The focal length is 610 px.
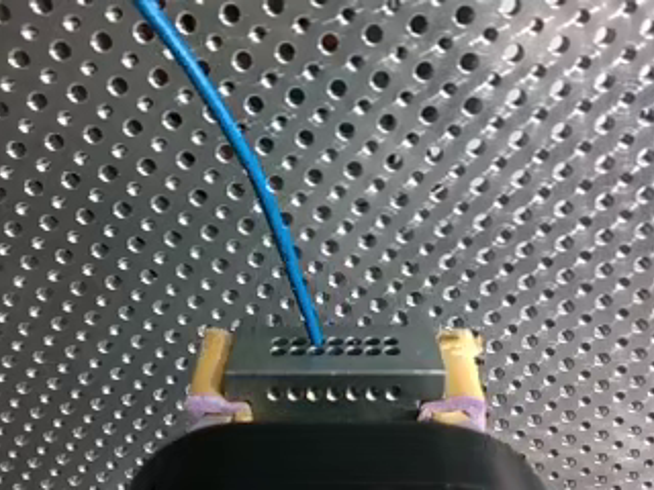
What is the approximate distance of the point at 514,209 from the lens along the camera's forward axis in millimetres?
313

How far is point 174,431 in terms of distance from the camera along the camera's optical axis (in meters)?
0.387

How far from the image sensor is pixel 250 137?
299 millimetres

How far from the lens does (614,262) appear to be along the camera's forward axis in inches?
12.84

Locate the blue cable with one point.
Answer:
[244,150]

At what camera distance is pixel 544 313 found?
341mm

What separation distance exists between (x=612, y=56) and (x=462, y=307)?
0.473ft

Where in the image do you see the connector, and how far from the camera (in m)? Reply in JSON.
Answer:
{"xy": [334, 372], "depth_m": 0.110}

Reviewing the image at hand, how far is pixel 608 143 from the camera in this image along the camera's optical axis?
0.297 metres

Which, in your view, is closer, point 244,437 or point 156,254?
point 244,437

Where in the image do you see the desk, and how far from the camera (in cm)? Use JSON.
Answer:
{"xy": [556, 205], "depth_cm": 31.5}

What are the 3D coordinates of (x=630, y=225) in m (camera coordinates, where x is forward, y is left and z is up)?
(0.316, -0.155, 0.010)

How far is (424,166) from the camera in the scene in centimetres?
30.4

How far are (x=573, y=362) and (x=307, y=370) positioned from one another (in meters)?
0.292

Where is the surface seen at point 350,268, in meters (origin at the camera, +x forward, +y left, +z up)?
(0.331, -0.013, -0.013)

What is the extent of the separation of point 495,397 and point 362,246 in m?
0.132

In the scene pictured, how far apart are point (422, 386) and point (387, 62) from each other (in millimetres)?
203

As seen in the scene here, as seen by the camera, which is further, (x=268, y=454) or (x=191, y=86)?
(x=191, y=86)

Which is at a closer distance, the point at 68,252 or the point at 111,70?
the point at 111,70

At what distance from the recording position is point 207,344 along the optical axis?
0.122 meters
